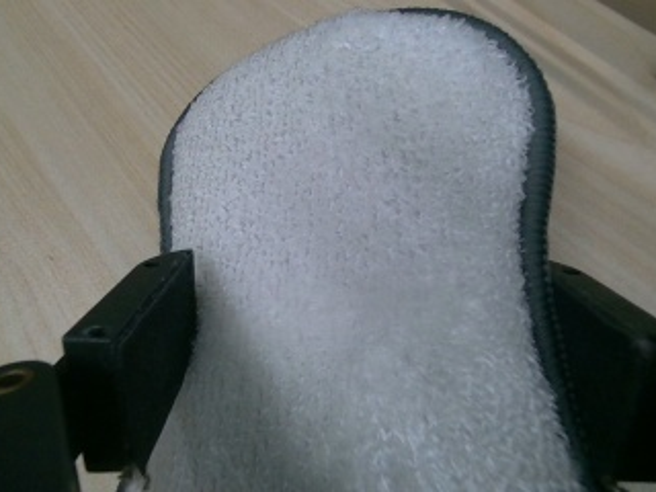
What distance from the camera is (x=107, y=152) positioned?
132 mm

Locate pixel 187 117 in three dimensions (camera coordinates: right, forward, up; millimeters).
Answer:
(-36, 112, 33)

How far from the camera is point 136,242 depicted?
0.398 ft

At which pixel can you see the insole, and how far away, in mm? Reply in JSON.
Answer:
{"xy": [357, 224], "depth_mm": 92}

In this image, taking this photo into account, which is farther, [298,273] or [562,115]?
[562,115]

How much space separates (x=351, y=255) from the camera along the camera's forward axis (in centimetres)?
9.0

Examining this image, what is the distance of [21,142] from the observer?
136mm

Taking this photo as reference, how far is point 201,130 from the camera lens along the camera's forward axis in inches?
4.24

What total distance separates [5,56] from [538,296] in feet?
0.595

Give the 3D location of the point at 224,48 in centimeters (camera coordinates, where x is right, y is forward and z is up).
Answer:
(-3.4, 14.5, 6.5)

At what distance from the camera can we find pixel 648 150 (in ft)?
0.402

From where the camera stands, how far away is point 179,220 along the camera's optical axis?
9.8 cm

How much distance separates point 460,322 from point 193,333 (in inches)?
2.04

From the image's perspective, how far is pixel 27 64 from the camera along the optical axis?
14.7 centimetres

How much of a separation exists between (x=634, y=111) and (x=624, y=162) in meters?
0.017

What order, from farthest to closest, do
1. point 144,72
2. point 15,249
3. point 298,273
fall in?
point 144,72 > point 15,249 > point 298,273

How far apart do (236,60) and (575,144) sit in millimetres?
104

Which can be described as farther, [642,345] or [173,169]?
[173,169]
